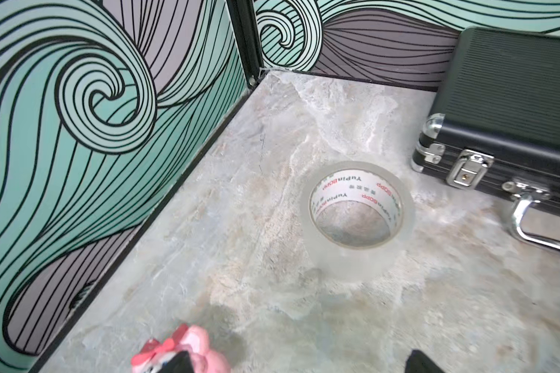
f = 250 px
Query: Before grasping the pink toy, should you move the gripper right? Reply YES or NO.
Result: NO
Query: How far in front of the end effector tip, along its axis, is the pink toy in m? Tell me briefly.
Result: The pink toy: 0.063 m.
